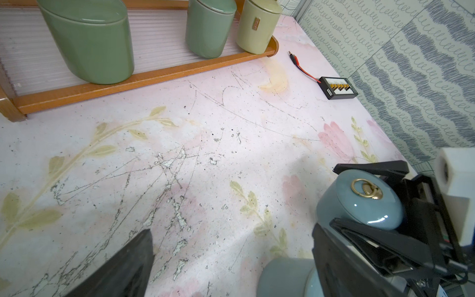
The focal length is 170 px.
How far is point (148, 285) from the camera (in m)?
0.17
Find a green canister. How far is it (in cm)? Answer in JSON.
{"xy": [261, 11], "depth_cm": 32.3}
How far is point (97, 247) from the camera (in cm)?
16.6
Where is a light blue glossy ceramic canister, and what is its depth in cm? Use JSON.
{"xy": [358, 198], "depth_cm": 19.7}
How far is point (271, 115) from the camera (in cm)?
35.4
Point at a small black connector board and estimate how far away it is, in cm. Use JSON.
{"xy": [337, 88], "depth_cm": 49.8}
